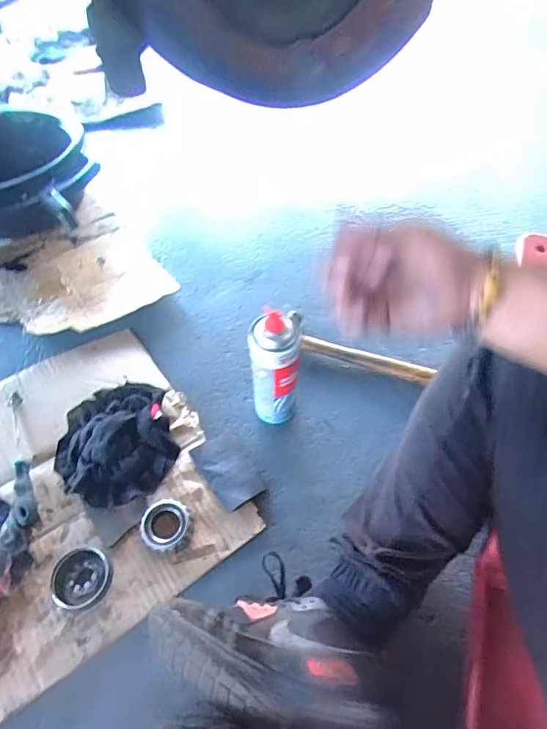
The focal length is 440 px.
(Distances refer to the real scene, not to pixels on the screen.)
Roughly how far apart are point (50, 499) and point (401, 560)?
0.481 metres

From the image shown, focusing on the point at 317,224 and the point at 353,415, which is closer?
the point at 353,415

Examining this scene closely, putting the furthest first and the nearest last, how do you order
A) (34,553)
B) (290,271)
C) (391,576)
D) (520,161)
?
(520,161), (290,271), (34,553), (391,576)

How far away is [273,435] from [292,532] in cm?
14.8

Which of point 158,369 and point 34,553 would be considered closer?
point 34,553

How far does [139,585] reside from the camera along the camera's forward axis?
0.559 meters

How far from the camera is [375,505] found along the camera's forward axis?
51.8 centimetres

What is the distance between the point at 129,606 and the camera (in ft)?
1.790

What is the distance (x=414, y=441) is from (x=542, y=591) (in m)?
0.182

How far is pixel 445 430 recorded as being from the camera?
0.467 meters

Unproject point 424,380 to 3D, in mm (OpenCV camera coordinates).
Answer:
(243, 25, 709)

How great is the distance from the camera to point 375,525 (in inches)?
19.50

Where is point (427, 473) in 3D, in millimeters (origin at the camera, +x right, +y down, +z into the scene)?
(166, 117, 474)

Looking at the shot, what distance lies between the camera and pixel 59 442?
0.664 m

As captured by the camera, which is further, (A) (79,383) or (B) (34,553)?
(A) (79,383)

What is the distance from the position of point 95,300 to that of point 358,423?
53.0 centimetres

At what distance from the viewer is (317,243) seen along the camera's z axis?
3.008 ft

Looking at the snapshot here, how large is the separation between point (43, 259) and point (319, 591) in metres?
0.814

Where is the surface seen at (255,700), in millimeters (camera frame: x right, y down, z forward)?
(-18, 329, 430)

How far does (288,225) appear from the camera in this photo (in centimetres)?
96.1

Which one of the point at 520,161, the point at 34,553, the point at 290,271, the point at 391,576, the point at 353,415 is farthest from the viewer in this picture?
the point at 520,161

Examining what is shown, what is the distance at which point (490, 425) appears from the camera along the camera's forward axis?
45.4 centimetres

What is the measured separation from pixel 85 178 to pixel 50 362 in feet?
1.416
